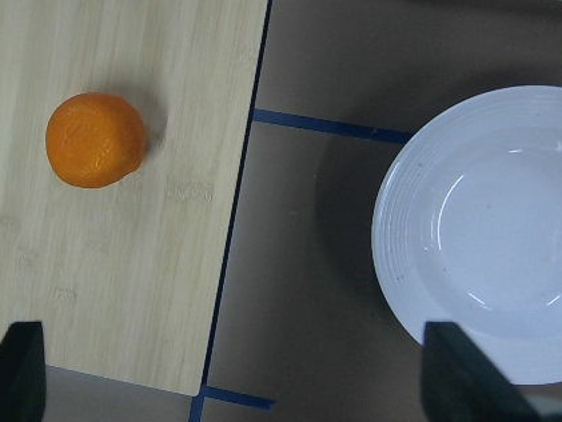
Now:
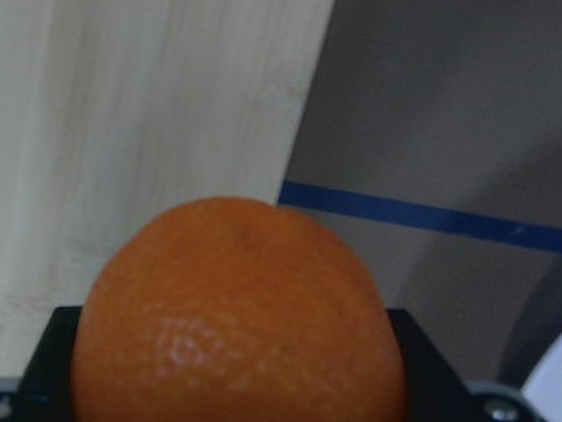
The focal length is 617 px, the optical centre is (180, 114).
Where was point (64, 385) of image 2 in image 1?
on the gripper
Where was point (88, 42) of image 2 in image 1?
[160, 38]
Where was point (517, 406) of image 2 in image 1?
on the gripper
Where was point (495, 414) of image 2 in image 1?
on the gripper
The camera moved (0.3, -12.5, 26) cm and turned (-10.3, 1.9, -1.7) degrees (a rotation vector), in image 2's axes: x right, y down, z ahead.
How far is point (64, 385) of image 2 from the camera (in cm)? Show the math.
In image 1: it moves with the camera, so can't triangulate
Depth by eye ≈ 12.3 cm
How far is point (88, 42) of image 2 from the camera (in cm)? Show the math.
In image 1: (160, 38)
Lens distortion: small
Without the rotation = (160, 38) rotated by (10.3, -1.9, 1.7) degrees = (142, -80)
Parallax in y = -80 - 42 = -122 px
Pixels from centre = -80 - 114 = -194 px
Depth = (focal length × move down - pixels from centre × move ahead) / parallax = (617 × (-12.5) - (-194) × 26) / (-122) = (-7712.5 - (-5044)) / (-122) = -2668.5 / (-122) = 21.9 cm
